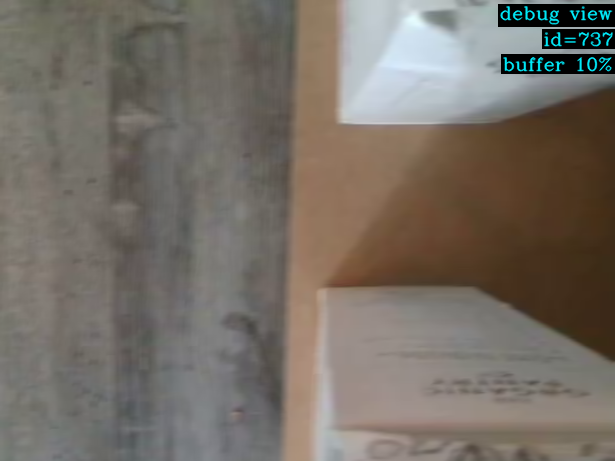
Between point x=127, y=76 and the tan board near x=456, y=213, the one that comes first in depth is the tan board near x=456, y=213.
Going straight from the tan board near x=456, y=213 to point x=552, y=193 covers 4.0 cm.
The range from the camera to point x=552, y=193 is 28.9 cm.
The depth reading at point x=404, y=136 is 28.9 cm.
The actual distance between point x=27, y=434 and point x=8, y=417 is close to 1.3 cm.
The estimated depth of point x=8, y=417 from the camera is 36.3 cm.
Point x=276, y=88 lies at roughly 35.8 cm from the camera.
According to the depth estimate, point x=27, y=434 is 36.4 cm from the camera.
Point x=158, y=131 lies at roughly 35.7 cm from the camera.
